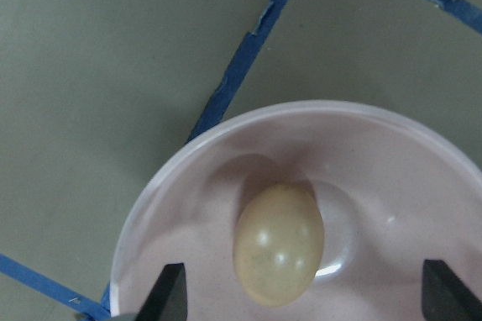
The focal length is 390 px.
how far from the pink bowl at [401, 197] are the gripper tips right now Answer: 6.1 cm
